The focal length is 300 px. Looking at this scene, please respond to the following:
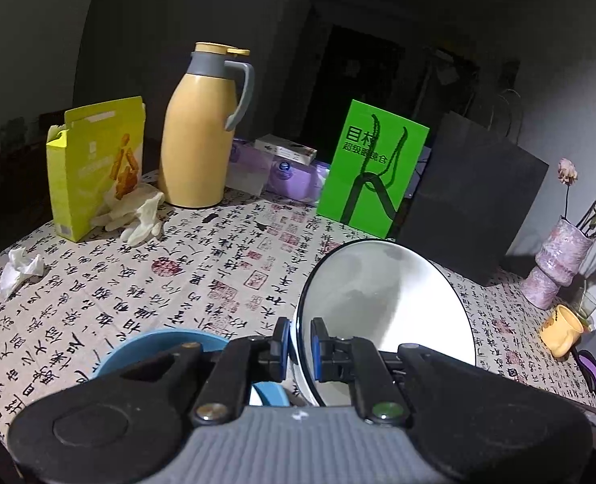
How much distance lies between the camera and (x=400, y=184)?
63.1cm

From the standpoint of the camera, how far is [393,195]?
645mm

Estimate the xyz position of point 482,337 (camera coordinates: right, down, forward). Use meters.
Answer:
(0.339, 0.174, 0.457)

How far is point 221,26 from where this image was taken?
7.496 ft

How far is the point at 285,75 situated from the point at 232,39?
946 millimetres

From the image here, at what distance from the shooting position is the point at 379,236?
27.11 inches

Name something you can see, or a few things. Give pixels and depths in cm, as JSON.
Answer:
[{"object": "tablecloth", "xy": [150, 272], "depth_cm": 38.7}]

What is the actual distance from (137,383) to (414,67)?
4461 millimetres

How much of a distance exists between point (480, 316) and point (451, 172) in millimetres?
315

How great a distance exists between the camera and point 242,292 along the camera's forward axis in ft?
1.343

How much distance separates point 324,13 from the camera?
10.899 feet

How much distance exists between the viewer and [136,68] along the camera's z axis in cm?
211.2

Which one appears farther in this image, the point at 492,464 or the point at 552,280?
the point at 552,280

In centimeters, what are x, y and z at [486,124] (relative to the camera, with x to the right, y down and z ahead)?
(166.8, -105.9, 213.4)

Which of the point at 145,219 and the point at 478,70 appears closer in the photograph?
the point at 145,219

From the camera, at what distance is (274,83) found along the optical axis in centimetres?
295.7

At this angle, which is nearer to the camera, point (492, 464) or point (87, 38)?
point (492, 464)

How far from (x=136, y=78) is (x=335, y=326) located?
2.938m
